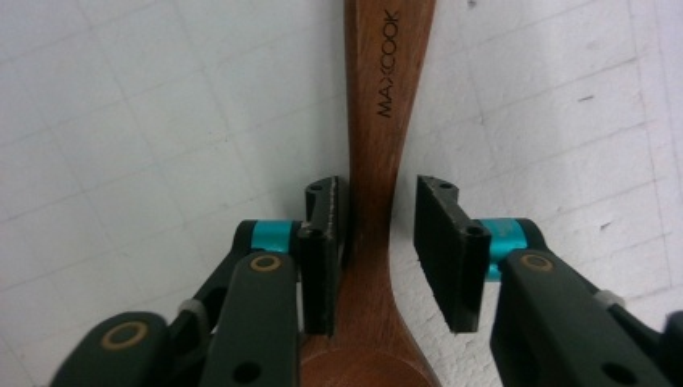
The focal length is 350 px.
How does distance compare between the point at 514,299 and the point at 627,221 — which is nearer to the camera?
the point at 514,299

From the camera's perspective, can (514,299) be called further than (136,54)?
No

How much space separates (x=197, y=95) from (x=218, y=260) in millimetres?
50

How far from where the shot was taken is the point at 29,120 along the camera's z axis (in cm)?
9.8

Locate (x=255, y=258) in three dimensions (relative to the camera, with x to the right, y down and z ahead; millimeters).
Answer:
(-16, 12, 64)

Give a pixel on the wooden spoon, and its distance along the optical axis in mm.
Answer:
(379, 145), 87 mm

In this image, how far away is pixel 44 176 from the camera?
10.1cm

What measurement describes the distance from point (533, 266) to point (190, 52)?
0.319 ft

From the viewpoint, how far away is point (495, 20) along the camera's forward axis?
3.80 inches

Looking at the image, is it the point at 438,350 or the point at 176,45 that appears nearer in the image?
the point at 176,45

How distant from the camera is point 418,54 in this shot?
0.082 meters

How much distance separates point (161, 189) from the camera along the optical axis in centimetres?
10.4

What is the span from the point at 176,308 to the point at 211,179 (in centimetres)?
4.5

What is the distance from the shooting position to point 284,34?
9.5 cm

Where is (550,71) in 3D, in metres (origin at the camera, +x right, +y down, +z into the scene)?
(0.060, -0.035, 0.100)

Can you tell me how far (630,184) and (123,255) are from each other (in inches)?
6.31

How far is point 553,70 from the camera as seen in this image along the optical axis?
100mm

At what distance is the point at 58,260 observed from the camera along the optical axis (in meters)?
0.107
